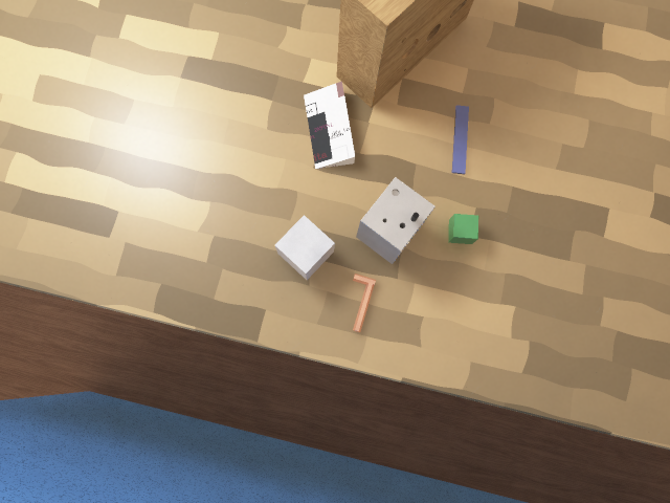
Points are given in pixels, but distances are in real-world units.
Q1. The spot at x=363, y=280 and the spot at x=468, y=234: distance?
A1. About 13.4 centimetres.

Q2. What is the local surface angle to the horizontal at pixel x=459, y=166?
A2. About 1 degree.

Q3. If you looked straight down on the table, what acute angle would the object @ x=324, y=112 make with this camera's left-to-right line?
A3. About 81 degrees.

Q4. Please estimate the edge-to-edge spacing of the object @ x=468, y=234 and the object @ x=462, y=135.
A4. About 6.1 centimetres.

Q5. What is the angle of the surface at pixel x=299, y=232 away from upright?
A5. About 90 degrees.

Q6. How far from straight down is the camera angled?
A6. About 12 degrees.

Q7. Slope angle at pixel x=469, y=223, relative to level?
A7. About 0 degrees.

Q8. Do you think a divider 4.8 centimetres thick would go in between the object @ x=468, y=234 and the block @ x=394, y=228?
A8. No.

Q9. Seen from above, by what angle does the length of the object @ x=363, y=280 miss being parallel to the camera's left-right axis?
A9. About 73 degrees.

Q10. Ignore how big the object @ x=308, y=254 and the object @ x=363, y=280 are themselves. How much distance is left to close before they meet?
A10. About 3.7 centimetres.

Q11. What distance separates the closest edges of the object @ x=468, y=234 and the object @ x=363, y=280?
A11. About 10.1 centimetres.

